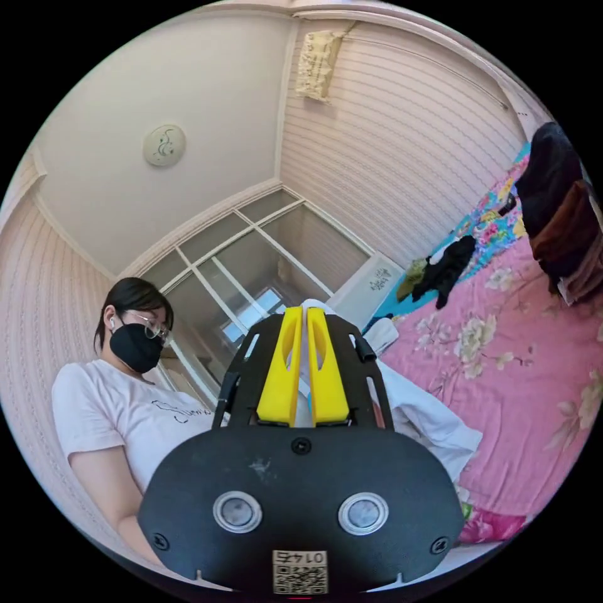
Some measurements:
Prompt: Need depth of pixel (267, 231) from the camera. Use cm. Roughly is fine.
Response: Pixel (267, 231) sits about 228 cm away.

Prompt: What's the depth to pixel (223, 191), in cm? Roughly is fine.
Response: Depth: 198 cm.

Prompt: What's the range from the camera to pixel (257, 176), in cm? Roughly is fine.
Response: The depth is 212 cm.

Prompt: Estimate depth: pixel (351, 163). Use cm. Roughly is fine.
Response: The depth is 154 cm.

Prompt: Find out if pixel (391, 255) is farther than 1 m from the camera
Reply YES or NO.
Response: YES

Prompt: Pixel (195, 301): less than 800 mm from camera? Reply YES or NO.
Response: NO

